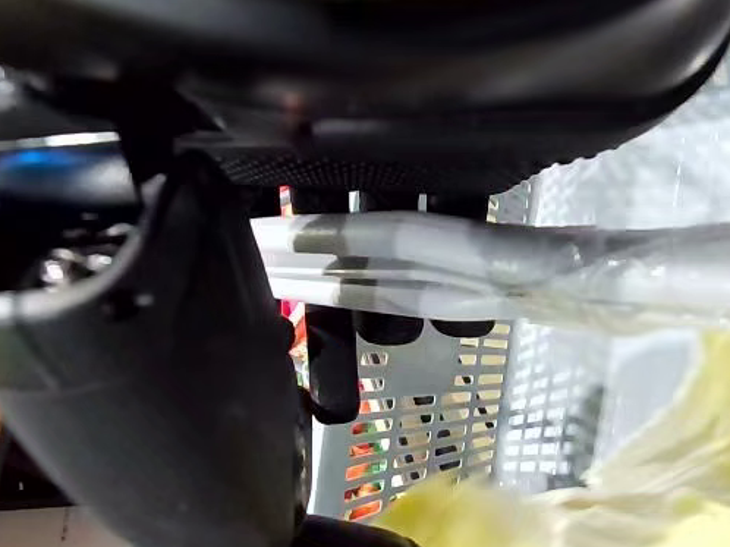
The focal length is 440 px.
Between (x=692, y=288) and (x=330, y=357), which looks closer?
(x=692, y=288)

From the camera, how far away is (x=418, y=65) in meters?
0.04

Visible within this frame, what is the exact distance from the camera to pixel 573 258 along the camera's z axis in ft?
0.25

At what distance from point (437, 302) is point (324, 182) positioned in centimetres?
3.9

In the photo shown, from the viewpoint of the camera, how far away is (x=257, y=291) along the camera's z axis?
0.209ft

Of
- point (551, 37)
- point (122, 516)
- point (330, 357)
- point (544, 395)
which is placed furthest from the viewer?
point (544, 395)

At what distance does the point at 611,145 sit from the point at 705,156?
268 millimetres

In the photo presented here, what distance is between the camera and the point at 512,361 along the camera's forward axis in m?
0.29

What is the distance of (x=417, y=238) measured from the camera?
0.290 feet

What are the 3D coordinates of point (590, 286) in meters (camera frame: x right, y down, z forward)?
(0.040, 0.002, 0.075)

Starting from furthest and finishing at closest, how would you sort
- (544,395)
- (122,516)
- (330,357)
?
1. (544,395)
2. (330,357)
3. (122,516)

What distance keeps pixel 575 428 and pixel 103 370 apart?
0.29 metres

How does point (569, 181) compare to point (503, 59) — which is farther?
point (569, 181)

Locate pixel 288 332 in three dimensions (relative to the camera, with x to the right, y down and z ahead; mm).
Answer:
(-12, 9, 73)

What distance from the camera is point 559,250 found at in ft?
0.25

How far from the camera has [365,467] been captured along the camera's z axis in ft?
0.78

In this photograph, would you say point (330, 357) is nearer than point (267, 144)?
No

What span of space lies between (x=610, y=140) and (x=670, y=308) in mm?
34

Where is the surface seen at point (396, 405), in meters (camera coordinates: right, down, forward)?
(0.018, 0.075, 0.252)

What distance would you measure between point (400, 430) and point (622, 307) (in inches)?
7.81

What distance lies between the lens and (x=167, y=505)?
0.213 feet

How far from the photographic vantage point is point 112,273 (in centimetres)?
4.7

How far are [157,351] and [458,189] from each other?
52 millimetres
